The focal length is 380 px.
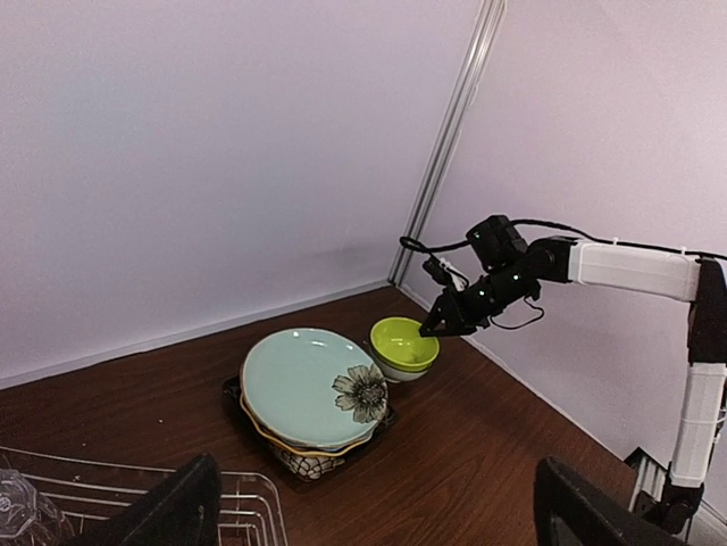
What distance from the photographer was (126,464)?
356 millimetres

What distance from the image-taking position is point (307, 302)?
2.501ft

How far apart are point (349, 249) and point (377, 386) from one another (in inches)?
14.02

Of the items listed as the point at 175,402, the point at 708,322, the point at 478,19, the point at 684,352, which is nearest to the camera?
the point at 708,322

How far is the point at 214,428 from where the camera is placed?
0.450m

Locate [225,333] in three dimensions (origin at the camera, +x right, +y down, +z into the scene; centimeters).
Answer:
(-25.0, 8.2, 61.0)

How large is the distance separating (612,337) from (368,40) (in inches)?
27.34

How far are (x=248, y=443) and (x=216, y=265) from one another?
283 millimetres

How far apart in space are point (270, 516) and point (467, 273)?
25.47 inches

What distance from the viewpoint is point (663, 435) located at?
576 mm

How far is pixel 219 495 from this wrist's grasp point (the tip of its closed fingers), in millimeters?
46

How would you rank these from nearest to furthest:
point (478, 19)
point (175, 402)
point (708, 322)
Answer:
1. point (708, 322)
2. point (175, 402)
3. point (478, 19)

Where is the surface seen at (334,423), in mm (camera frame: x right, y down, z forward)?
(-50, 174, 458)

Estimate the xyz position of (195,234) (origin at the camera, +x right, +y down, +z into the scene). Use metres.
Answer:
(-0.263, -0.074, 0.522)

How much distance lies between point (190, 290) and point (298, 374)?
0.228m

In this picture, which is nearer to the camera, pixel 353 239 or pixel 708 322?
pixel 708 322

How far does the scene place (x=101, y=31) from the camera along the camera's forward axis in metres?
0.282

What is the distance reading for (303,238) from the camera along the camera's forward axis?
2.256 ft

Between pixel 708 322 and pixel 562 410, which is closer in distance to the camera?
pixel 708 322

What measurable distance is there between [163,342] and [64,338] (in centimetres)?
16.3

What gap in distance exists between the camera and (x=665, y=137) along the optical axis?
50.7 cm

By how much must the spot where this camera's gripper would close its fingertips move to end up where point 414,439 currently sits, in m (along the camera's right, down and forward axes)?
(0.058, 0.176, 0.442)

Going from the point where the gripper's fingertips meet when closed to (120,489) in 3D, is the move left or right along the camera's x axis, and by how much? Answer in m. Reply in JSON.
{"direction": "left", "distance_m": 0.288}

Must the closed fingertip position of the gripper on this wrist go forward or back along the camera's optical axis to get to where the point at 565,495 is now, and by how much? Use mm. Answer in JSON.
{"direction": "back", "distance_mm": 19}

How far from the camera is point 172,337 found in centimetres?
56.1

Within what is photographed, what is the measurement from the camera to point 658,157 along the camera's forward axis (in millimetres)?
525

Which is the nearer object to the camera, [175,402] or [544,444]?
[175,402]
